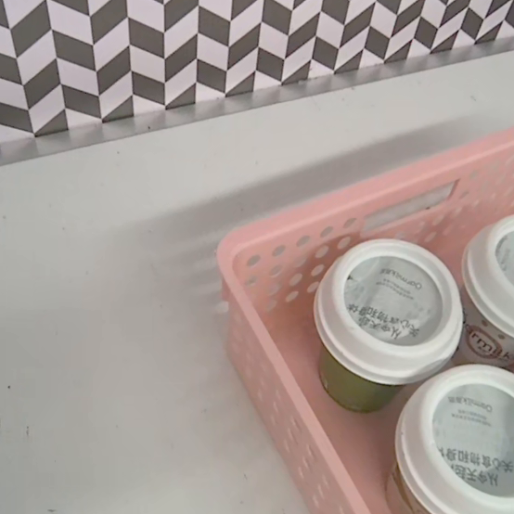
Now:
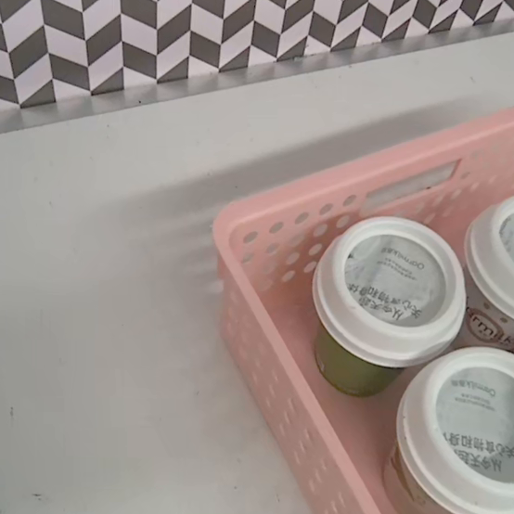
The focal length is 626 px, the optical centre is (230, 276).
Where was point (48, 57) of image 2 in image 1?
[61, 87]
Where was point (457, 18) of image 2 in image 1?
[459, 38]
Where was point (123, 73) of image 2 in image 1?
[133, 101]
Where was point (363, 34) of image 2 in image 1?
[365, 57]
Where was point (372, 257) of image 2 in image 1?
[371, 278]
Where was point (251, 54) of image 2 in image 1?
[257, 79]
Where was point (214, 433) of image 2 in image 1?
[222, 450]
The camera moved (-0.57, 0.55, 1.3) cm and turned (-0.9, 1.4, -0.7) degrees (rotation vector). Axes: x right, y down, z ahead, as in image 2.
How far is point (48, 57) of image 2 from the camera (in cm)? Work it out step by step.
Match in image 1: (61, 87)
Lens distortion: small, but non-square pixels can throw off triangulation
Depth ≈ 42.4 cm
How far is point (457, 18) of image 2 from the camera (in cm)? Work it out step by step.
Match in image 1: (459, 38)
Lens distortion: small, but non-square pixels can throw off triangulation
Depth ≈ 55.2 cm
